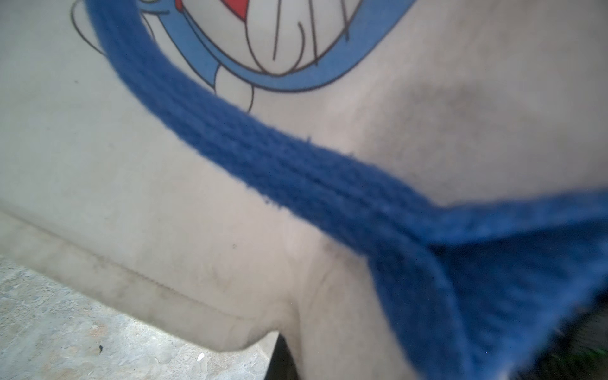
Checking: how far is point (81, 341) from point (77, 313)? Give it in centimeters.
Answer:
~2.7 cm
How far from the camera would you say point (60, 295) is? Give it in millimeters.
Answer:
~194 mm
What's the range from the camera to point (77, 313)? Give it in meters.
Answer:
~0.200 m
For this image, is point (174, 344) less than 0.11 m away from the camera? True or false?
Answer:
false
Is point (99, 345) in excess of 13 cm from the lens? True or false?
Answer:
true
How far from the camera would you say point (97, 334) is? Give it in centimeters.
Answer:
~20.7 cm
